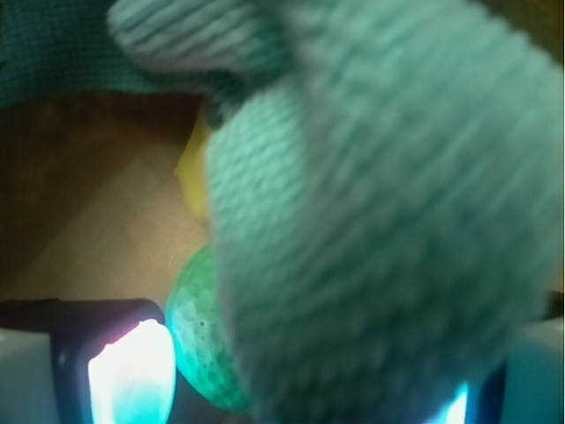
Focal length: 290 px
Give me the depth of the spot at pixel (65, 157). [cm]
Around 7.7 cm.
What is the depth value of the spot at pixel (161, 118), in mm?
Around 84 mm.
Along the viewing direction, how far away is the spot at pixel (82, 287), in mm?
Around 80 mm.
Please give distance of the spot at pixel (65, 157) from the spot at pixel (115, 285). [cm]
Around 3.8 cm.
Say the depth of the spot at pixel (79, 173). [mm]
Around 78 mm.
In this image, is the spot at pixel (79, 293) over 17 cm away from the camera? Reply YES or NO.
NO.
